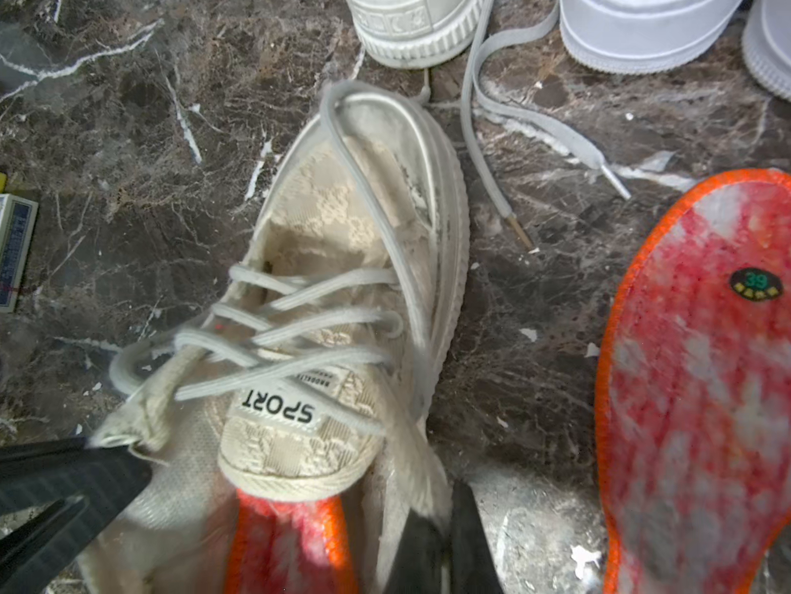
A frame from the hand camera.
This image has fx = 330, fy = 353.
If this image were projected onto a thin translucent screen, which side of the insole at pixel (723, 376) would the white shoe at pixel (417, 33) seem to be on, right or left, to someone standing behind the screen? right
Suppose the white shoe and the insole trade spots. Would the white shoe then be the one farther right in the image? yes
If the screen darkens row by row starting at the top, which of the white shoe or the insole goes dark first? the white shoe
